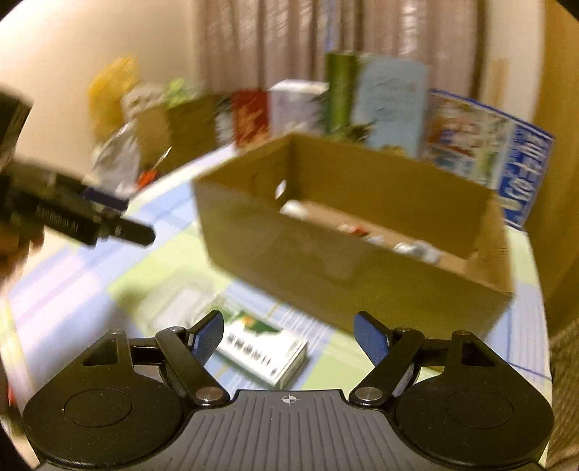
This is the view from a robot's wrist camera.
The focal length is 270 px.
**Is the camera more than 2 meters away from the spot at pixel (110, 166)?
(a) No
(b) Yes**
(a)

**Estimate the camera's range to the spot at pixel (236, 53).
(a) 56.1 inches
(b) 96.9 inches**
(a)

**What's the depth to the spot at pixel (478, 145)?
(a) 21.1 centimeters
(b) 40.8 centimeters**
(b)

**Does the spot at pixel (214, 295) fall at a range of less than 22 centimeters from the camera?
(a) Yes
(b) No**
(b)

